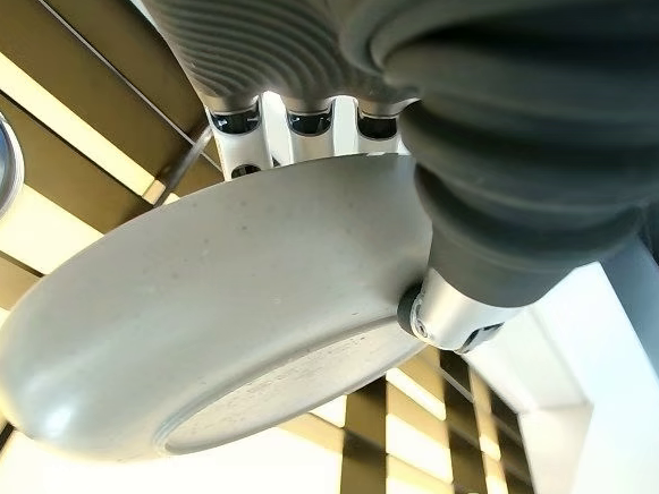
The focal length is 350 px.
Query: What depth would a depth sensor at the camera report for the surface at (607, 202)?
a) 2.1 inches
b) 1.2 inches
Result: a) 2.1 inches
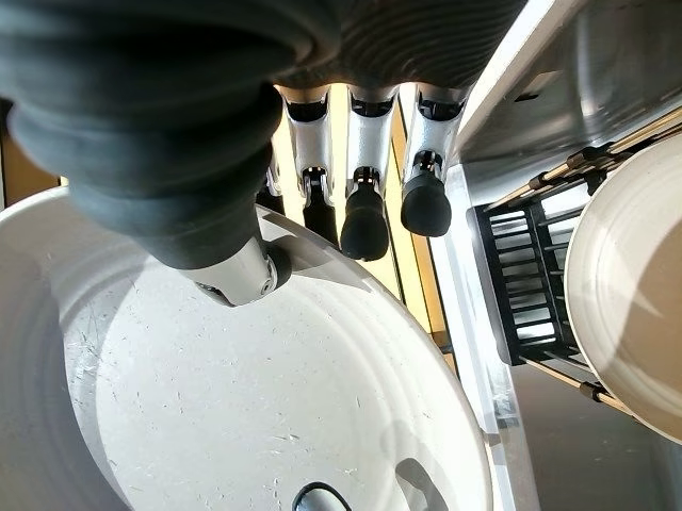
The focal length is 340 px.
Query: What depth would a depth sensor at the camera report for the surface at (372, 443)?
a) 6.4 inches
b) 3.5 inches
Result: a) 6.4 inches
